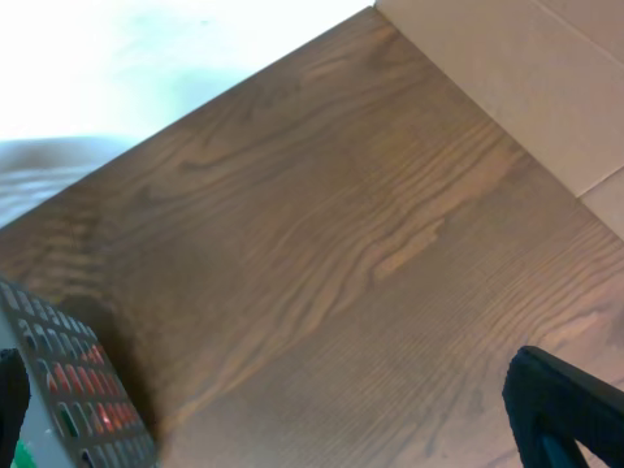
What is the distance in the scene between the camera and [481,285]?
0.529 metres

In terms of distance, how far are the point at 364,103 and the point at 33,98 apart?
1.384 feet

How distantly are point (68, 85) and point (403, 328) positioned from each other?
0.473m

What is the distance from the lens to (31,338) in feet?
0.960

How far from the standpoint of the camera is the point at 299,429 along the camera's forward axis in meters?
0.472

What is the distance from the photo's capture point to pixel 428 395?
48.7 centimetres

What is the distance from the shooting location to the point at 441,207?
56.2 centimetres

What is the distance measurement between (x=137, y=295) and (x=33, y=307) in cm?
18.8

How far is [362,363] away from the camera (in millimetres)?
497

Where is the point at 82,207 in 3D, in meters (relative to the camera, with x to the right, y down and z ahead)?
(-0.319, -0.037, 0.558)

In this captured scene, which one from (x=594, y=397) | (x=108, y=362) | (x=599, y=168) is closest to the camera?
(x=594, y=397)

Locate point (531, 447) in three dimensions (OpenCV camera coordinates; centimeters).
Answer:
(4.5, 4.4, 9.1)

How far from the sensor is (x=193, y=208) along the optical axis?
559mm

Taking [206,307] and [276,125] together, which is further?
[276,125]

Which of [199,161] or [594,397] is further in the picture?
[199,161]

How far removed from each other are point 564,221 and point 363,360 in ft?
1.018

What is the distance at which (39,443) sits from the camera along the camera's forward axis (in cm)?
21.0

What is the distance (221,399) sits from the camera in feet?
1.577

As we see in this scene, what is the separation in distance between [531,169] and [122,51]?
0.530 metres

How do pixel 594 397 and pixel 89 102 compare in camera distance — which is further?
pixel 89 102

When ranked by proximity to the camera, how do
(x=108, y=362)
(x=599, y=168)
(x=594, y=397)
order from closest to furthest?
(x=594, y=397)
(x=108, y=362)
(x=599, y=168)

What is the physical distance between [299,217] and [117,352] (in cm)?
28.3

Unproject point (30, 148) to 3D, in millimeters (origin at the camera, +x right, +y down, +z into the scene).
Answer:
(-338, -103, 476)
